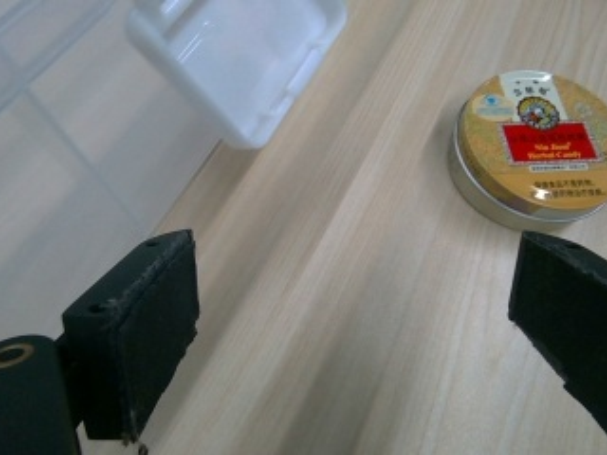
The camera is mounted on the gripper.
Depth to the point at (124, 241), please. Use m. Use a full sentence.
The point at (124, 241) is at a depth of 0.169 metres.
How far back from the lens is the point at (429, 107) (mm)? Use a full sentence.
Relative to the camera, the point at (429, 107) sits at a depth of 200 millimetres.
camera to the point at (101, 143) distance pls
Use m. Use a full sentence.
The range from the camera to the point at (101, 143) is 0.188 metres.
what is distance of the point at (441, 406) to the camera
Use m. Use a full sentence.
Looking through the camera, the point at (441, 406) is about 0.146 metres away.
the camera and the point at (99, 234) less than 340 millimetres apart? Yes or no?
yes
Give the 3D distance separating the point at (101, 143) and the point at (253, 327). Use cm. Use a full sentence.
The distance of the point at (101, 143) from the point at (253, 327) is about 10.9 centimetres.
